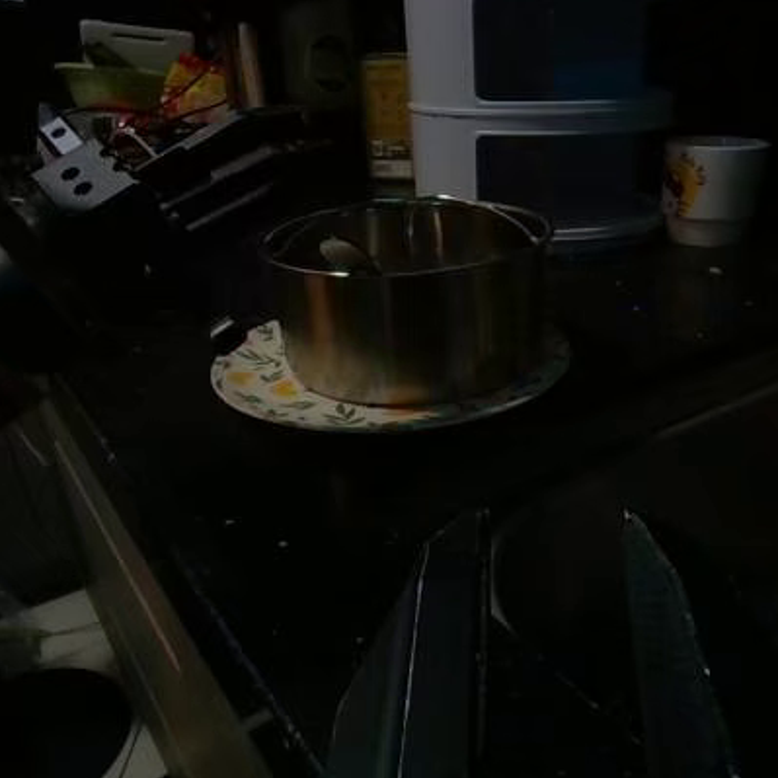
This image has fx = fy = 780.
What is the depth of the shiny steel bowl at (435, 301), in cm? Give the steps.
Actual span ≈ 14.0 cm
Edge pixels: (268, 301), (543, 301)
Span in the image = 543 - 268 = 275 px
Depth = focal length × actual span / span in the image = 780 × 14.0 / 275 = 39.7 cm
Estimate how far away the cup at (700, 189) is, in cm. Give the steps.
Actual span ≈ 7.6 cm
Edge pixels: (664, 186), (755, 195)
Span in the image = √((755 - 664)² + (195 - 186)²) = 91 px
Depth = focal length × actual span / span in the image = 780 × 7.6 / 91 = 65.1 cm
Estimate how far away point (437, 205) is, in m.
0.464
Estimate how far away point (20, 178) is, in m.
0.285
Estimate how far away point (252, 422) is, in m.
0.390
